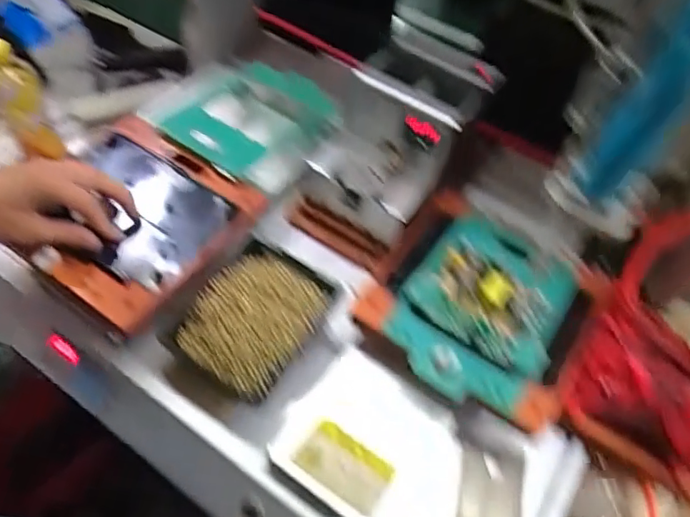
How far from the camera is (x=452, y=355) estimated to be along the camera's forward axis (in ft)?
1.54

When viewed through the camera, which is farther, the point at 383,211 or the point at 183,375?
the point at 383,211

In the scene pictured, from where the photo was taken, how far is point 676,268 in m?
0.53

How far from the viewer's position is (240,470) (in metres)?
0.47

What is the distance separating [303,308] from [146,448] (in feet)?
0.63

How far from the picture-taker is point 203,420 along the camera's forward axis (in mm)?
480

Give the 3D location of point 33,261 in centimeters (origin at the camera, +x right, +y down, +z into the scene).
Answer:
(-27.3, 0.3, 47.0)

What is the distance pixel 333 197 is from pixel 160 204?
7.09 inches

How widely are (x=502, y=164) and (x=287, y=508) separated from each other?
0.50 meters

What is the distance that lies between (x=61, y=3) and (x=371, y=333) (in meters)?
0.80

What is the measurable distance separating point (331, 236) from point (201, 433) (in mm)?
251

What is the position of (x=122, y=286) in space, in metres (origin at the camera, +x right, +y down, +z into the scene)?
(-0.201, 0.025, 0.484)

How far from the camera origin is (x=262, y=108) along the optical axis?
0.69m

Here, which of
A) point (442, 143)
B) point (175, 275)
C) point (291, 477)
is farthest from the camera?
point (442, 143)

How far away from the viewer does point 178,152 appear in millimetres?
583

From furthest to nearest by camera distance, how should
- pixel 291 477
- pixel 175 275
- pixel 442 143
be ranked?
pixel 442 143 > pixel 175 275 > pixel 291 477

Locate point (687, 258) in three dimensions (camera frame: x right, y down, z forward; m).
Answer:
(0.329, 0.000, 0.515)

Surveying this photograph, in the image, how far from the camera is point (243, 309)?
19.47 inches

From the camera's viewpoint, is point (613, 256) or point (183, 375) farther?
point (613, 256)

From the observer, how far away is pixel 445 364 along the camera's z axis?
0.46 m

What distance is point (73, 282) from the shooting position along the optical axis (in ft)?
1.57

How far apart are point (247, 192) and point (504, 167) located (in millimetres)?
357

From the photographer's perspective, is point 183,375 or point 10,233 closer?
point 10,233
